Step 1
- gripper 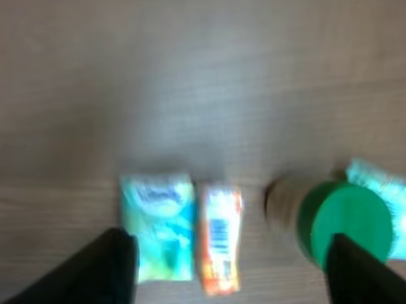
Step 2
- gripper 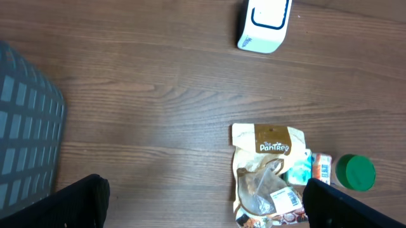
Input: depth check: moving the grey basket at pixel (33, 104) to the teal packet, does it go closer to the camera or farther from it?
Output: Farther.
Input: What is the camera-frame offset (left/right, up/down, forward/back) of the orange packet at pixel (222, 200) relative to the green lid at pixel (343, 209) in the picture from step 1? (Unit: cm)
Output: 7.9 cm to the left; 0.4 cm up; 1.1 cm forward.
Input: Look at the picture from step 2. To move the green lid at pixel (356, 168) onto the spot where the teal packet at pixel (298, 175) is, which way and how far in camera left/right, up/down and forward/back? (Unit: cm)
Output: 9.1 cm to the left; 2.4 cm down; 3.8 cm forward.
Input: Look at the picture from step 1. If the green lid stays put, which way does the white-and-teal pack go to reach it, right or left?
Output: Right.
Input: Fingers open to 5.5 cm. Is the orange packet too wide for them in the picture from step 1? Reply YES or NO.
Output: NO.
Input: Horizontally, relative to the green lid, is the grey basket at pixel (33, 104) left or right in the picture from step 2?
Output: Left.
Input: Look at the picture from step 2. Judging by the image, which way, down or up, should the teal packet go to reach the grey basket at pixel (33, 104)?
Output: Up.
